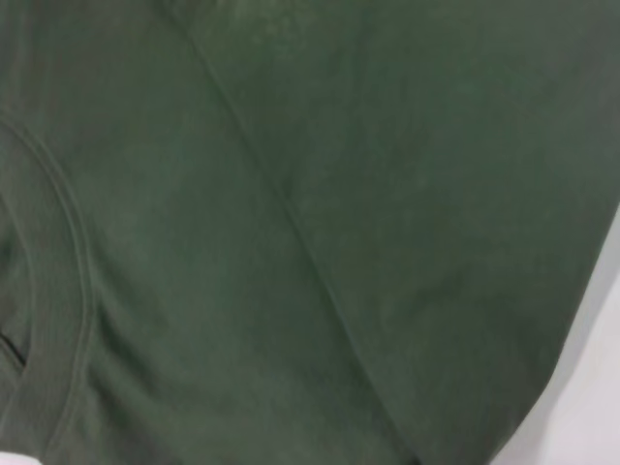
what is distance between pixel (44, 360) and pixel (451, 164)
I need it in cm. 17.4 cm
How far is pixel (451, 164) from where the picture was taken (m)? 0.202 m
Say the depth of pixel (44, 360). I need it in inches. 9.2 in
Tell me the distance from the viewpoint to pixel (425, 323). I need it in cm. 20.4 cm
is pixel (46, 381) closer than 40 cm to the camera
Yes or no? yes
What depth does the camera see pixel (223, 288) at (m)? 0.220 m
